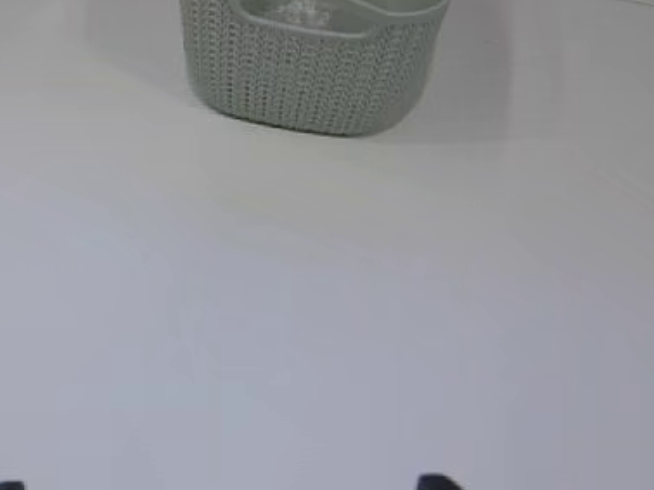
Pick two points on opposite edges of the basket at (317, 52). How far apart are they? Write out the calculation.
Actual size: about 13.9 cm
Edges: (184, 38), (436, 38)
Apparent size = 436 - 184 = 252 px
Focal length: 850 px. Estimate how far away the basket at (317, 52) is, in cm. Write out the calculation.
Distance = focal length * actual size / apparent size = 850 * 13.9 / 252 = 46.9 cm
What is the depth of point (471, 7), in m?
0.602
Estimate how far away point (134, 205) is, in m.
0.457
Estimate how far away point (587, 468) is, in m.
0.379
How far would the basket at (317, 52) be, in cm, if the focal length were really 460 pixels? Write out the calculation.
Distance = focal length * actual size / apparent size = 460 * 13.9 / 252 = 25.4 cm
